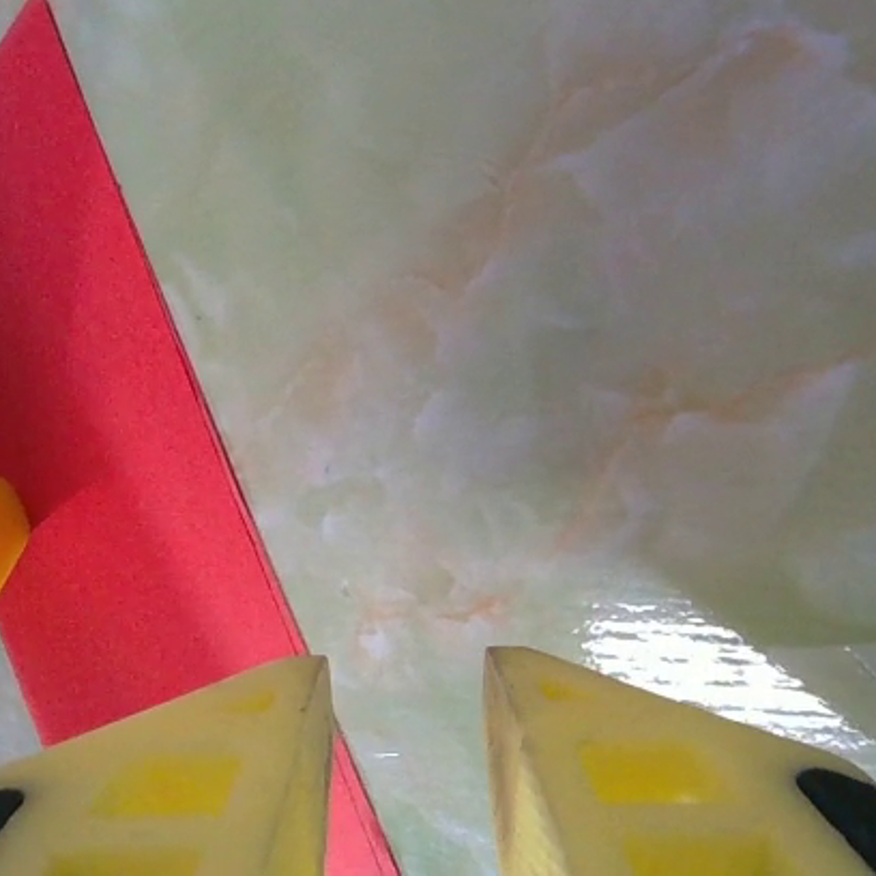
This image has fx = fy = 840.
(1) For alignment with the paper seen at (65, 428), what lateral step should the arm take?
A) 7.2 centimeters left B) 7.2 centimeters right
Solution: A
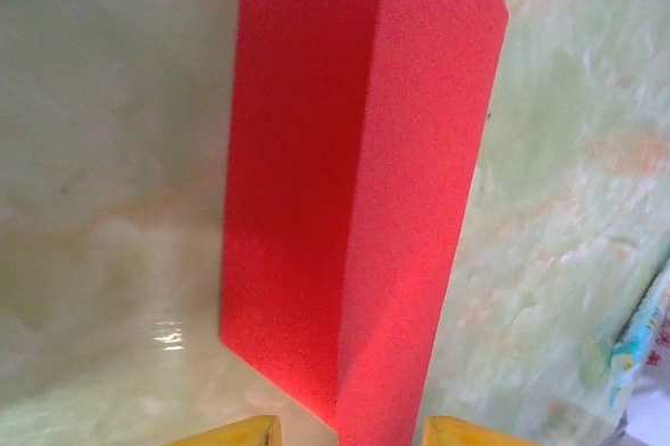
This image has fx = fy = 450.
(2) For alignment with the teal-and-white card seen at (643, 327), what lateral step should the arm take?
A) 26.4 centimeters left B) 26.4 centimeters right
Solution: B
